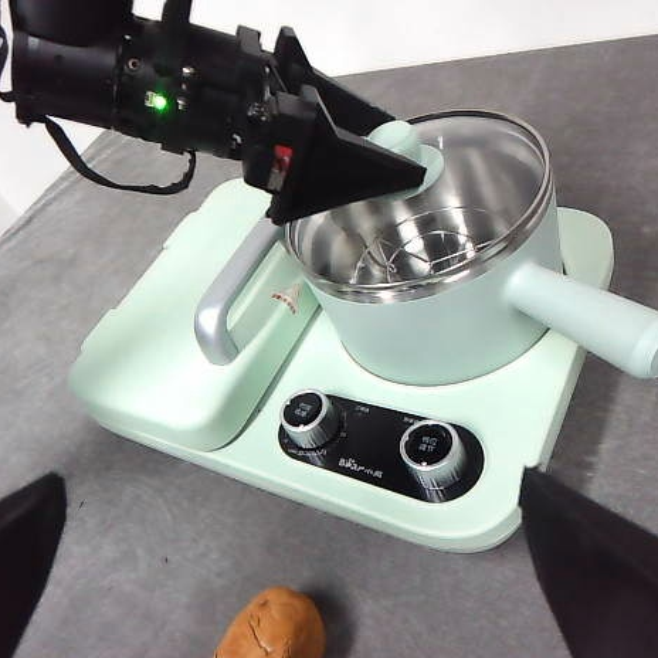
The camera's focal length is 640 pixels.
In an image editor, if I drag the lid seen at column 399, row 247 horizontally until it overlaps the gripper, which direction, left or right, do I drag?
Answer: Left.
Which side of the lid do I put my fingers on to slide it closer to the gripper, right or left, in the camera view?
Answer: Right.
